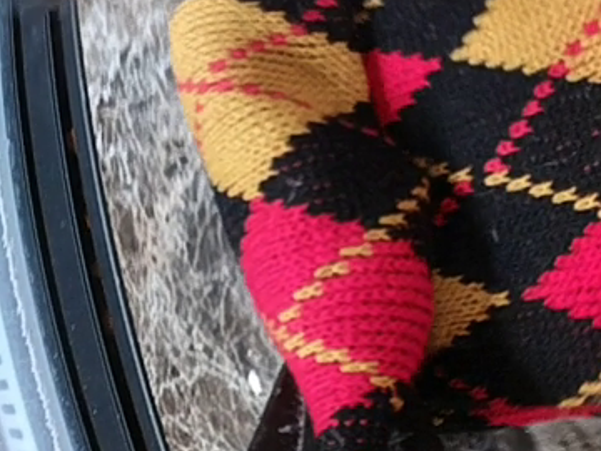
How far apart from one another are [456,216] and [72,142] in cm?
13.1

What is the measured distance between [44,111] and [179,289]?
0.284 feet

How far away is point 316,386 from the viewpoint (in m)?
0.07

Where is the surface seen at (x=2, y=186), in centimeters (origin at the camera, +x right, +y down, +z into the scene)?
(-11.2, -1.3, 19.5)

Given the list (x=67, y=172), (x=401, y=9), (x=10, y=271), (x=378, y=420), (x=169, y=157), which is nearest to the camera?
(x=378, y=420)

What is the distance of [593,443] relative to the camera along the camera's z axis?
0.08 metres

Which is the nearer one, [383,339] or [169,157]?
[383,339]

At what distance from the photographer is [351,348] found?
2.72 inches

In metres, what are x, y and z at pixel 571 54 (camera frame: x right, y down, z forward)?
(0.038, -0.024, 0.071)

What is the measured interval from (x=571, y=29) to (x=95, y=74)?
5.20 inches

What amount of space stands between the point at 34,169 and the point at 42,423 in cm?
9.4

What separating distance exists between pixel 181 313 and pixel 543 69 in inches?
4.04

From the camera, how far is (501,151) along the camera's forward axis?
0.261 ft

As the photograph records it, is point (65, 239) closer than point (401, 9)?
No

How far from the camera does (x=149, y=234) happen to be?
0.14 meters

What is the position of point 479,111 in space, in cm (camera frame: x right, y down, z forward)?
(2.7, -1.7, 8.1)

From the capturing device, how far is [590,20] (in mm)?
69

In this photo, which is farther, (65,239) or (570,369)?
(65,239)

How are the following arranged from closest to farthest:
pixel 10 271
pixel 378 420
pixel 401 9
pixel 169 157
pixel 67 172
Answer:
pixel 378 420
pixel 401 9
pixel 169 157
pixel 67 172
pixel 10 271

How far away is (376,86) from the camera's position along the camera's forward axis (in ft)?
0.30

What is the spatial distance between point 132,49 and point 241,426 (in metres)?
0.10

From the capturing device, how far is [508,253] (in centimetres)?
8.1

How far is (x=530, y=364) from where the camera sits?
8.0 cm
